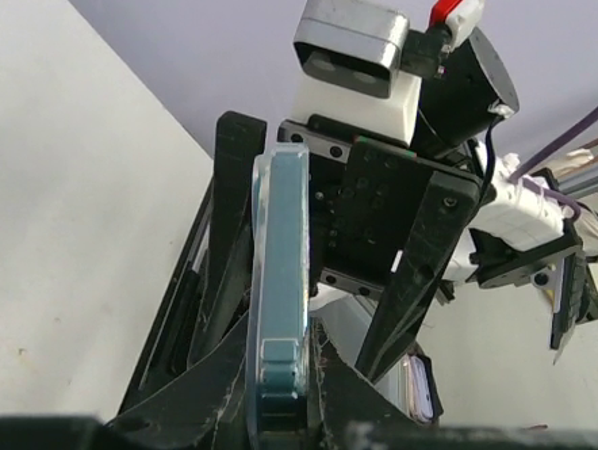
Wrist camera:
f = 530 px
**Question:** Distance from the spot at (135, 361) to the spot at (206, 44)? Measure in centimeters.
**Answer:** 44.6 centimetres

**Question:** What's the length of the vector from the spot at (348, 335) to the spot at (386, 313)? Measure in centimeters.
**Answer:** 72.1 centimetres

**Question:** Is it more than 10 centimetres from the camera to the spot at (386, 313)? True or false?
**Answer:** true

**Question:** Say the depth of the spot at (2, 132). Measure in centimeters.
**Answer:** 51.3 centimetres

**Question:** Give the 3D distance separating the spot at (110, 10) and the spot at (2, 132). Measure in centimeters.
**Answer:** 29.0 centimetres

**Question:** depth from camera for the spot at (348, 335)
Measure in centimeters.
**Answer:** 94.5 centimetres

